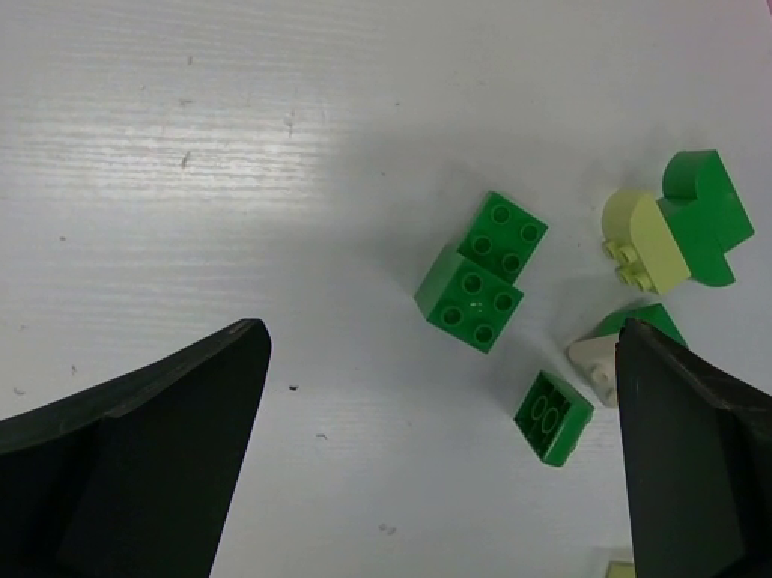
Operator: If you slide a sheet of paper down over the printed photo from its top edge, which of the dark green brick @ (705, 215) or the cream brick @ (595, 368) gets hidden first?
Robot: the dark green brick
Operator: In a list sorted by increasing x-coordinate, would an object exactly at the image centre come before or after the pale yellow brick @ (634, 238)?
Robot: before
